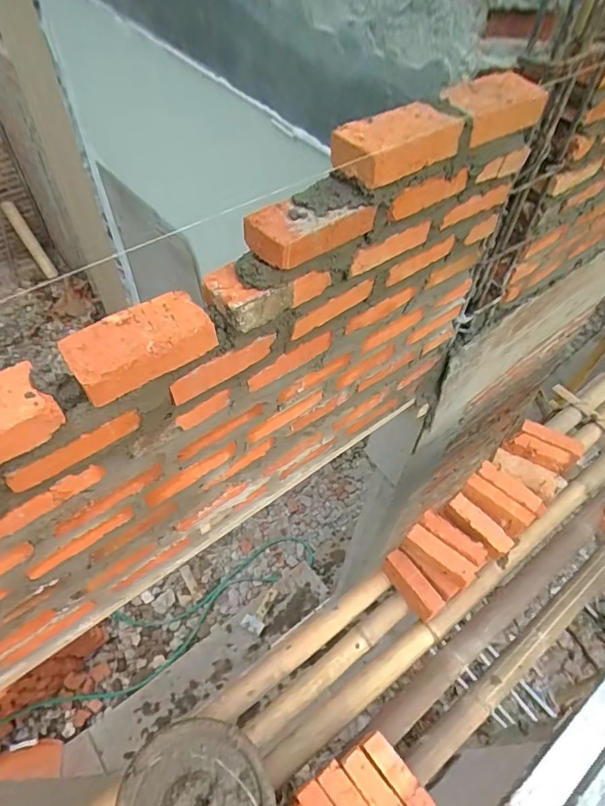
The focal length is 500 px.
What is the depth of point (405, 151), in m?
0.56
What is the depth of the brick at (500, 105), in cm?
65.8
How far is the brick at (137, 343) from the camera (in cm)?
55.9
